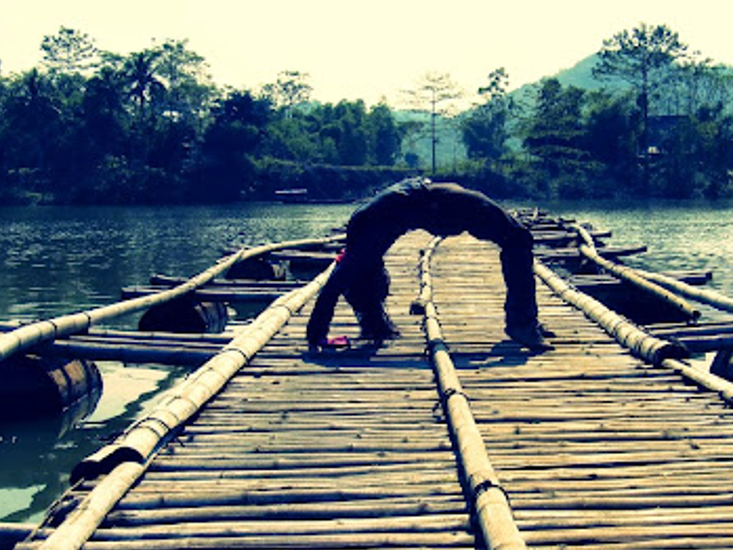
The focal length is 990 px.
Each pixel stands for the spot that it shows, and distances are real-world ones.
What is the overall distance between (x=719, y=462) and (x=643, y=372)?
2.09 metres

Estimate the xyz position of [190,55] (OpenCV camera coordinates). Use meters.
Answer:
(-12.66, -15.87, 73.85)

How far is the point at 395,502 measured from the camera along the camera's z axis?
419 cm

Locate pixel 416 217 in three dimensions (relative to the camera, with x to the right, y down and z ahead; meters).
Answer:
(0.38, -0.43, 7.42)

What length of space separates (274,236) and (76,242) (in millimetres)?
6333

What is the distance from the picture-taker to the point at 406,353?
7.66 m

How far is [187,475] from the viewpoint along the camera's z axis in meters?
4.69

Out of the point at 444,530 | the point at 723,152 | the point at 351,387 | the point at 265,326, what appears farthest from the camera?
the point at 723,152

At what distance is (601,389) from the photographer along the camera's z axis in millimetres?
6295

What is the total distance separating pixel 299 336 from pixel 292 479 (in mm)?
3977

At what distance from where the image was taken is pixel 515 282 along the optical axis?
7823mm

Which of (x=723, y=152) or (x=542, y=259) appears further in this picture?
(x=723, y=152)

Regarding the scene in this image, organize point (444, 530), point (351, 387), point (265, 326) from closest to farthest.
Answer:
point (444, 530) < point (351, 387) < point (265, 326)

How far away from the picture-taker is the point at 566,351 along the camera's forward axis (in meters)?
7.65

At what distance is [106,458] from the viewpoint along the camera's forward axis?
4.58 m

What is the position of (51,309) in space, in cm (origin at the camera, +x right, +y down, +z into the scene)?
(-527, 60, 1716)

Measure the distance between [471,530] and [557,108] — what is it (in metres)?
63.5

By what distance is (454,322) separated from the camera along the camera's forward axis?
30.0 feet

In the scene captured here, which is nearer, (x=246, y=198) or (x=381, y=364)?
(x=381, y=364)

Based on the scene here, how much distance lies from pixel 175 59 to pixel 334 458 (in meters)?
71.7

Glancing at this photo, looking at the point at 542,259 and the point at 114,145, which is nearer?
the point at 542,259

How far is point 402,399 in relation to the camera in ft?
20.0

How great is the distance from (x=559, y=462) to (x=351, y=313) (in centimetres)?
511
